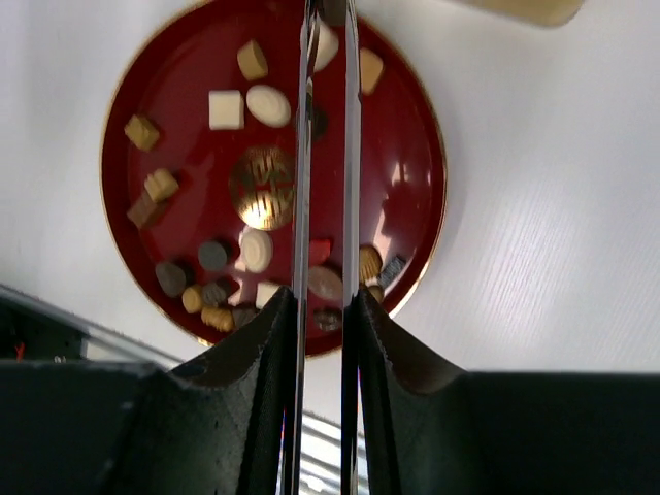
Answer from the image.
Q: the depth at the spot at pixel (130, 63)?
a: 13.0 inches b: 5.9 inches c: 8.7 inches
A: a
Q: Could you estimate how far the spot at pixel (73, 83) is from the camera?
a: 14.8 inches b: 3.7 inches c: 7.4 inches
A: a
Q: depth check: the spot at pixel (281, 261) vs the spot at pixel (551, 135), which is farther
a: the spot at pixel (281, 261) b: the spot at pixel (551, 135)
A: a
Q: camera to the spot at pixel (19, 87) distance pls
a: 15.4 inches b: 30.9 inches c: 7.7 inches
A: a
Q: distance camera the spot at pixel (319, 377)
a: 8.4 inches b: 26.0 inches c: 14.8 inches d: 4.8 inches
A: c
Q: Taking depth into account, what's the distance between the spot at pixel (130, 63) and the spot at pixel (19, 87)?
a: 6.0 inches b: 11.9 inches c: 23.5 inches
A: a
Q: Can you tell how far the spot at pixel (90, 93) is from the camera?
a: 14.7 inches b: 24.0 inches c: 9.0 inches
A: a
